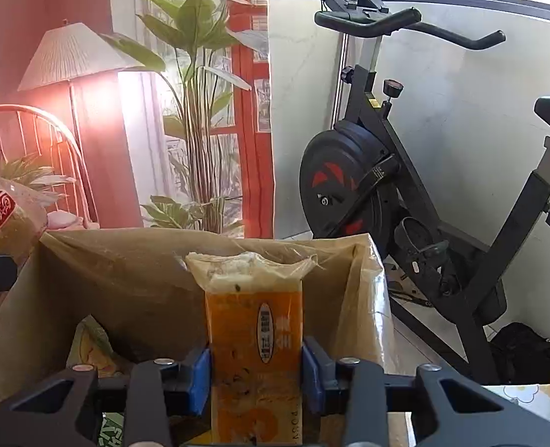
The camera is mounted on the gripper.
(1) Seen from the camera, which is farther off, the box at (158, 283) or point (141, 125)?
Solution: Point (141, 125) sits farther back.
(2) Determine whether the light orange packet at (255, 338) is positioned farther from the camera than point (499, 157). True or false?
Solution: false
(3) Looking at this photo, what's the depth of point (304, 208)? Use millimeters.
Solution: Its depth is about 1405mm.
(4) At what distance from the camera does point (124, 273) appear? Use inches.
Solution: The depth is 10.5in.
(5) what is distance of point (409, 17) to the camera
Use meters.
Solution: Approximately 0.575m.
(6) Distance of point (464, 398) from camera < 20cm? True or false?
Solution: true
